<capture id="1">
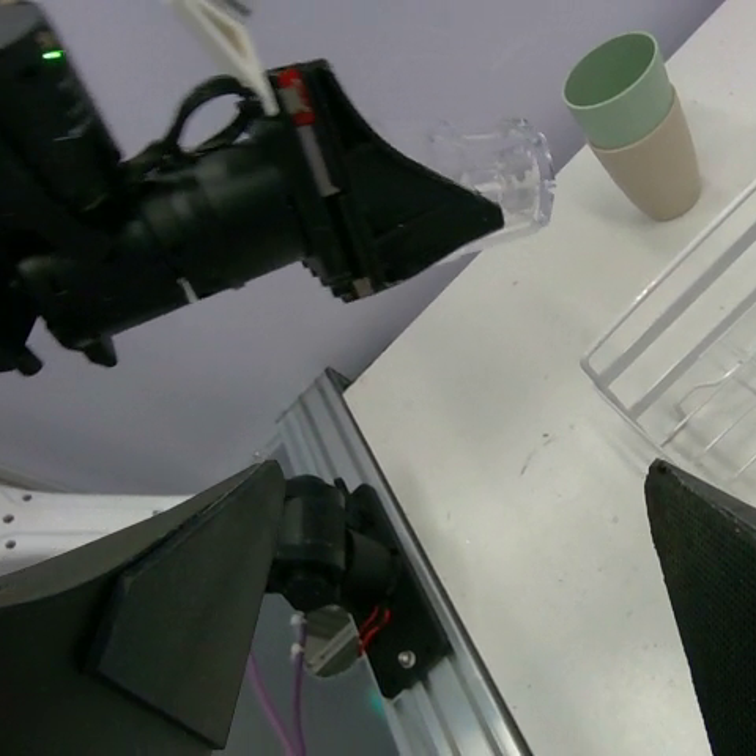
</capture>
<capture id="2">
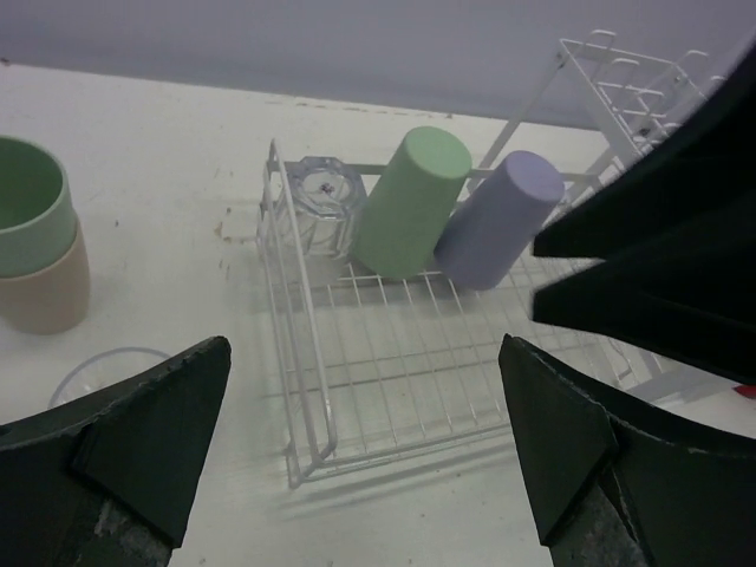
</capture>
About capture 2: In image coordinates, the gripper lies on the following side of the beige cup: right.
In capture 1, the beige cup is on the right.
